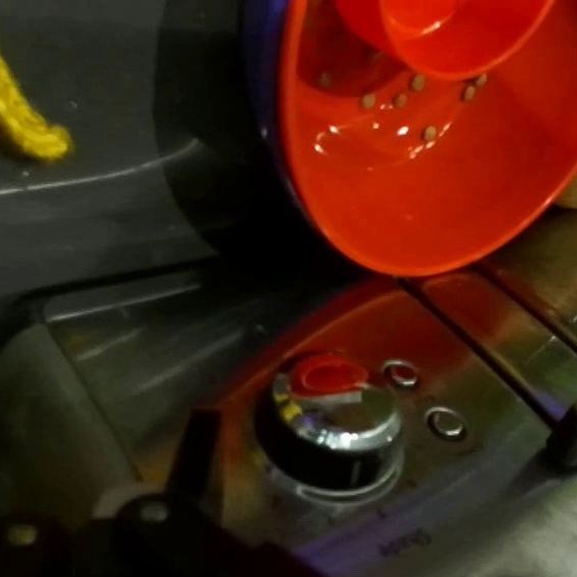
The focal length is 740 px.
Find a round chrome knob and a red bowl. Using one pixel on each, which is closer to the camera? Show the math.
Round chrome knob: pixel (329, 424), depth ≈ 16.4 cm
Red bowl: pixel (428, 168), depth ≈ 25.7 cm
Depths: 16.4 < 25.7
Answer: round chrome knob
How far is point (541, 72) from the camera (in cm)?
25.3
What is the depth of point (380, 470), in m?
0.168
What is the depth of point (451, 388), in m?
0.200
